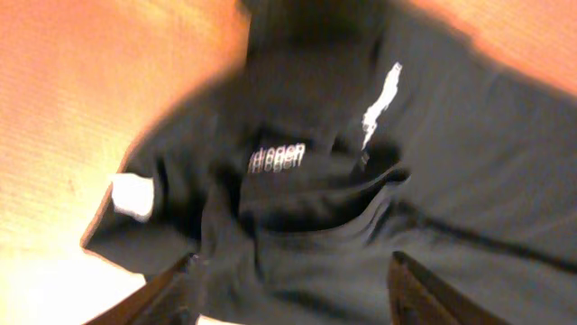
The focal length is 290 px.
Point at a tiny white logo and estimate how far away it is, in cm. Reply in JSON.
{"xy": [381, 104], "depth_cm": 24.9}
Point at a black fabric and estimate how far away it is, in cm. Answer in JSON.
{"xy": [297, 230], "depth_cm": 24.1}
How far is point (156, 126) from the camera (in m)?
0.219
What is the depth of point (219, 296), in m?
0.236
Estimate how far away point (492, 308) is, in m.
0.285
